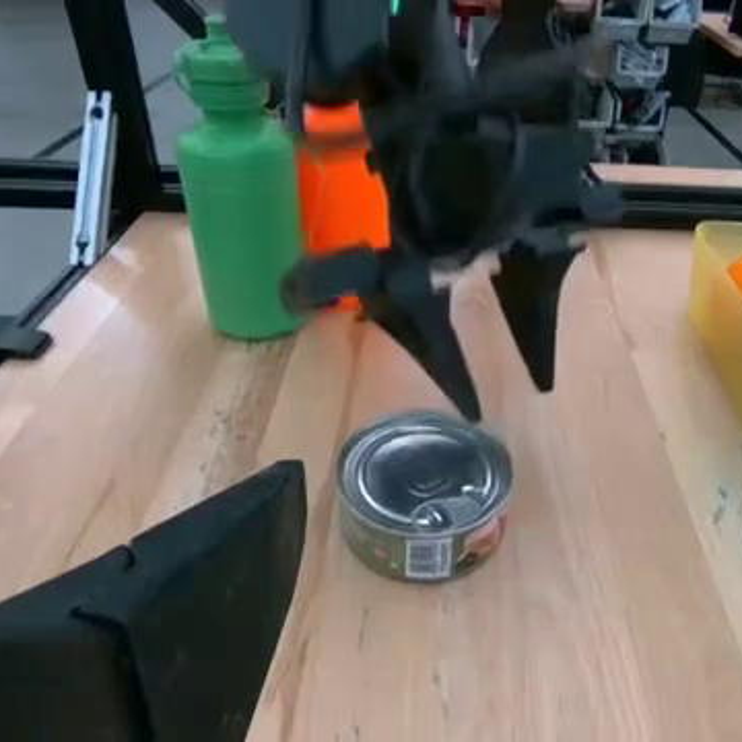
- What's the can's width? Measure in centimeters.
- 7.7 cm
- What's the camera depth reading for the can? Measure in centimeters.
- 31.8 cm
